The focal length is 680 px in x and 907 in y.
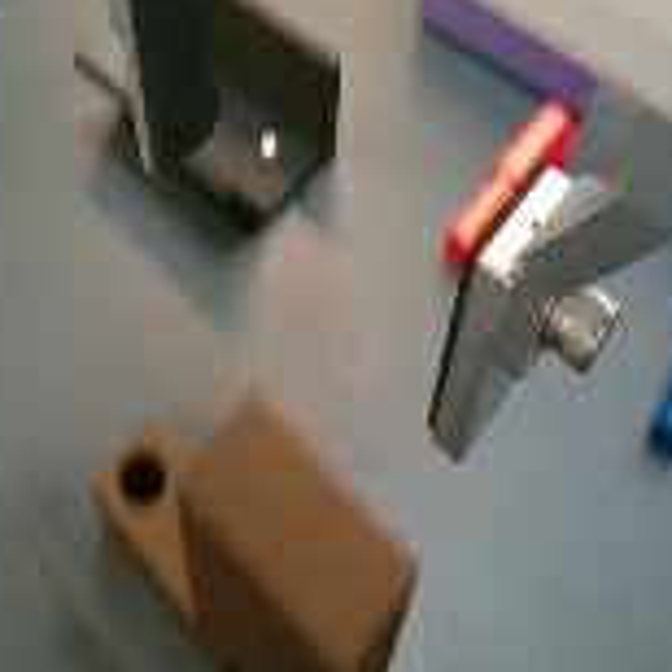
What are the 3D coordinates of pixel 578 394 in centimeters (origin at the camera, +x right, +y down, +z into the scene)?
(11.3, 2.1, 32.9)

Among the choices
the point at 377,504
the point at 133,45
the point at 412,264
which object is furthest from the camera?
the point at 412,264

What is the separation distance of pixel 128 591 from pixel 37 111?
0.246 meters

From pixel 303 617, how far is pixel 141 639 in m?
0.121

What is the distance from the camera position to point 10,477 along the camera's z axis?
0.283 meters

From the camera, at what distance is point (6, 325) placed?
32.3 centimetres

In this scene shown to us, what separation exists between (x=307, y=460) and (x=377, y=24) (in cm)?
33.7

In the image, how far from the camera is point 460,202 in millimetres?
387

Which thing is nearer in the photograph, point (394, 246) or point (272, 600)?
point (272, 600)

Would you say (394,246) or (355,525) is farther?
(394,246)

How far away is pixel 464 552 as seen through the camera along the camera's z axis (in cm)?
28.5

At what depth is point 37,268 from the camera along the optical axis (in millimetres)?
342

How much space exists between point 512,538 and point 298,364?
112 millimetres

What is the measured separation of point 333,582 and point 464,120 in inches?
11.94

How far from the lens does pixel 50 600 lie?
0.803 feet

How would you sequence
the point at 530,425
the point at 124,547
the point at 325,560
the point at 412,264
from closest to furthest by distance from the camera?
1. the point at 325,560
2. the point at 124,547
3. the point at 530,425
4. the point at 412,264

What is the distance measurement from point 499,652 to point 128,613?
5.75 inches

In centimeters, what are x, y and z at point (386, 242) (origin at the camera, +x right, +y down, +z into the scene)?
(2.6, -3.7, 36.9)

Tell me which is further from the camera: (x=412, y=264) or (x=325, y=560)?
(x=412, y=264)

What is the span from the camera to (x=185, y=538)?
19.2 cm

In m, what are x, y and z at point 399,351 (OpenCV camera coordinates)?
(0.030, 0.006, 0.334)

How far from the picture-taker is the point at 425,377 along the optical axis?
0.328 m

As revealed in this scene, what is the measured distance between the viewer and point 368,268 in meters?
0.359
